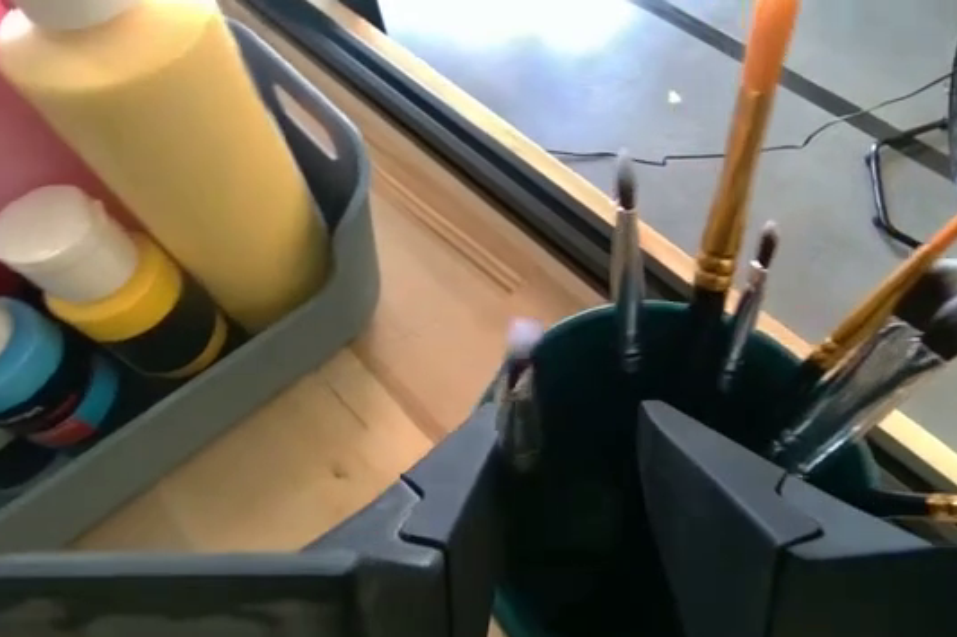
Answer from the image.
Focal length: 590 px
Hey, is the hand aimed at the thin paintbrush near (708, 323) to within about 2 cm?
No.
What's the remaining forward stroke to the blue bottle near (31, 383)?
5.5 cm.
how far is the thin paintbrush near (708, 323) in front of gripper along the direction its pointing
1.9 cm.
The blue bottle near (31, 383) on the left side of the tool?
Yes.
